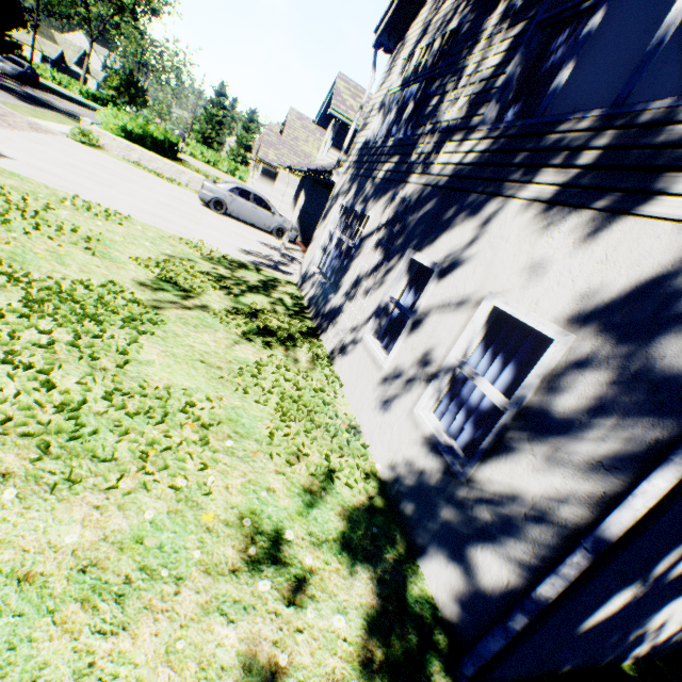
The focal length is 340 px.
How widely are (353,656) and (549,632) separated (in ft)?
4.53

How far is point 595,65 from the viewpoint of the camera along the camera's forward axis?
18.2 feet

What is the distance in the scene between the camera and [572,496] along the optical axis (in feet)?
7.75

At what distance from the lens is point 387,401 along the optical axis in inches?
183

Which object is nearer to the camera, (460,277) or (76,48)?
(460,277)

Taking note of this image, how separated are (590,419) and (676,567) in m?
1.23

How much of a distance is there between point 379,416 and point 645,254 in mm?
3246

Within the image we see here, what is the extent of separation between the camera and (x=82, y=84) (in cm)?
5628

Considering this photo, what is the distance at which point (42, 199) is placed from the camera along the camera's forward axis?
24.6 ft

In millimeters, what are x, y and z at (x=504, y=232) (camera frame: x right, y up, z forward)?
(1745, 1154, 3639)

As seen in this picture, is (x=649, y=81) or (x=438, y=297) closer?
(x=438, y=297)

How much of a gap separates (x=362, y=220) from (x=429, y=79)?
10.1ft

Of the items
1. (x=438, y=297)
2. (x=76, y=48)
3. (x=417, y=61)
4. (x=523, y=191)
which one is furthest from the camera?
(x=76, y=48)

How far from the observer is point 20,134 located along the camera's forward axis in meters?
12.0

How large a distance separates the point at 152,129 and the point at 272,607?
29.9 meters

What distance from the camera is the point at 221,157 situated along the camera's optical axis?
46.3 m

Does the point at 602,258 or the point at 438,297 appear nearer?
the point at 602,258

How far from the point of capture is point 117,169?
14352 mm

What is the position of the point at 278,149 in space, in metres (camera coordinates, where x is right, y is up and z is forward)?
(-4.61, 14.15, 25.22)

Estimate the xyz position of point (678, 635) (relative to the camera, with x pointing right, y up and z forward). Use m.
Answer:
(3.41, -2.98, 3.45)

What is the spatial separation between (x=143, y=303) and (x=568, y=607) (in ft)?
19.9

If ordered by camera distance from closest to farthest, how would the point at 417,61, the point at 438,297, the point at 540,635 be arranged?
the point at 540,635, the point at 438,297, the point at 417,61

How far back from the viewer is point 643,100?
6020mm
